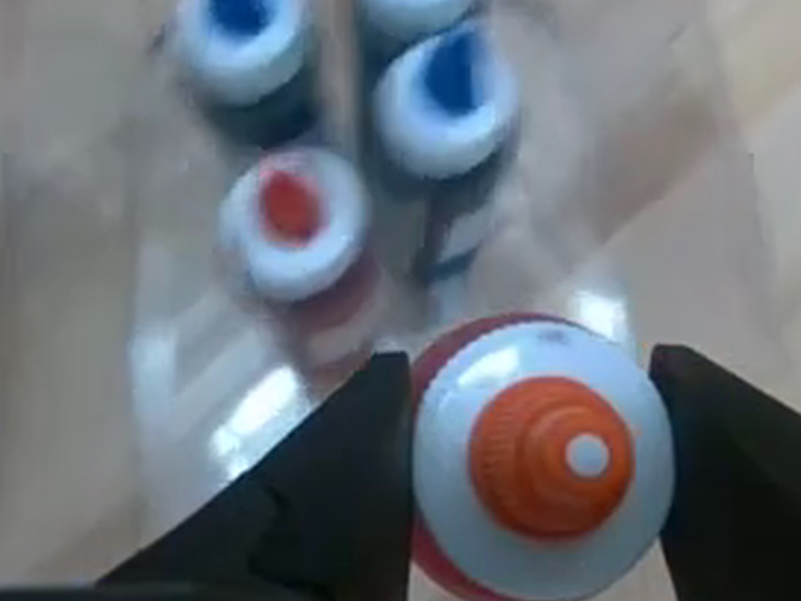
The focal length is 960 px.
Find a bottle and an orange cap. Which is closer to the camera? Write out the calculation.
Bottle: at (242, 19), depth: about 20.5 cm
Orange cap: at (549, 449), depth: about 8.8 cm
Compare the depths: 8.8 < 20.5
Answer: orange cap
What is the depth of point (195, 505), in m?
0.274
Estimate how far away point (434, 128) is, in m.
0.206
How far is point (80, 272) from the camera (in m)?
0.293
